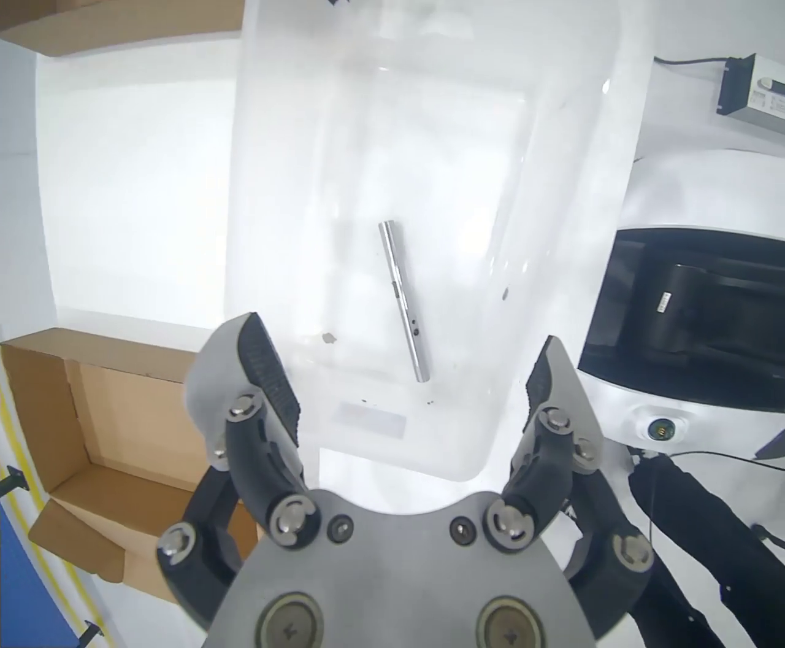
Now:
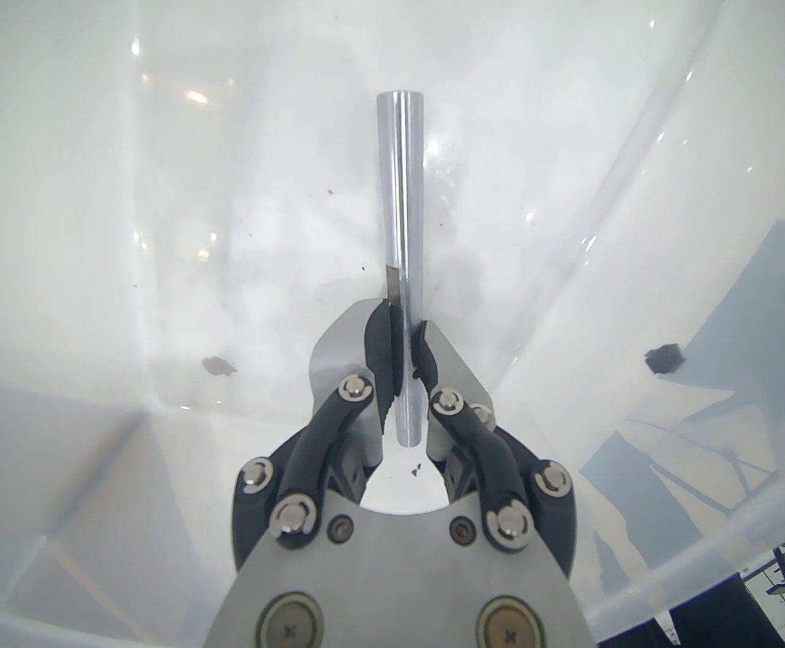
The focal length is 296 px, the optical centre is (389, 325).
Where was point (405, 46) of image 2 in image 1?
[392, 199]
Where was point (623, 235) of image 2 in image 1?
[507, 254]
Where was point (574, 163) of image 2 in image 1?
[469, 227]
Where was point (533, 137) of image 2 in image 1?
[448, 221]
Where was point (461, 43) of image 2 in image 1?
[413, 194]
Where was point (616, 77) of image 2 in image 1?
[477, 191]
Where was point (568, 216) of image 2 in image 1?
[474, 250]
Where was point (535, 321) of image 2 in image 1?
[475, 304]
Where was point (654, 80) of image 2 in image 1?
[496, 187]
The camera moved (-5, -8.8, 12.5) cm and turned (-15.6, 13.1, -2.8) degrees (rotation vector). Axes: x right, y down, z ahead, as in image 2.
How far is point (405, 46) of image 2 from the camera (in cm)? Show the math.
In image 1: (392, 199)
Lens distortion: too large to triangulate
Depth ≈ 9.0 cm
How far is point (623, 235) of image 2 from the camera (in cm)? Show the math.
In image 1: (507, 254)
Lens distortion: too large to triangulate
Depth ≈ 11.9 cm
